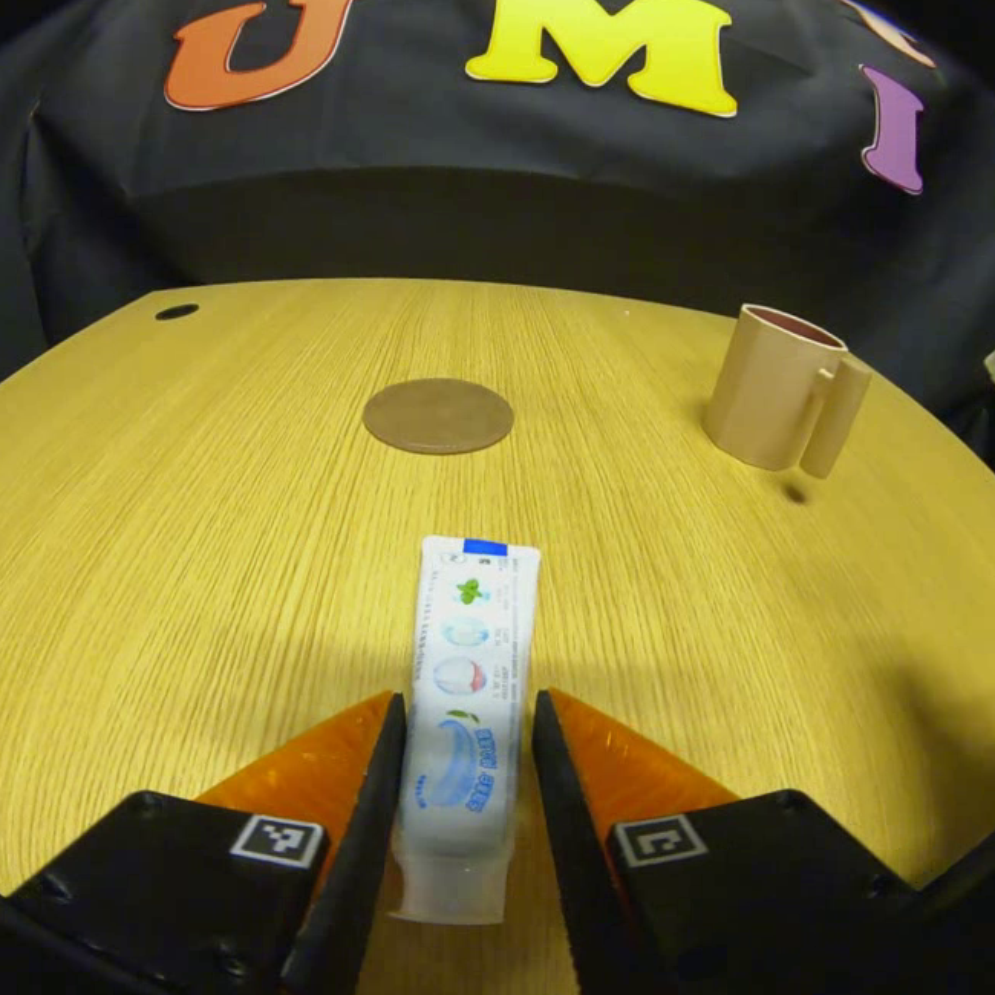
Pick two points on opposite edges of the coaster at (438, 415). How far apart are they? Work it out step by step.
Real span ≈ 8.9 cm
Edges: (363, 417), (513, 417)
Apparent span = 513 − 363 = 150 px
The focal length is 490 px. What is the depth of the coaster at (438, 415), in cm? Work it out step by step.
Distance = focal length × real span ÷ apparent span = 490 × 8.9 ÷ 150 = 29.1 cm
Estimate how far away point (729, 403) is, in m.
0.267
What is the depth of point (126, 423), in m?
0.256
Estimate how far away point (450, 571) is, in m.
0.149
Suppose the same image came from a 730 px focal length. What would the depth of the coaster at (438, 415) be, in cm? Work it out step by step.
Distance = focal length × real span ÷ apparent span = 730 × 8.9 ÷ 150 = 43.3 cm
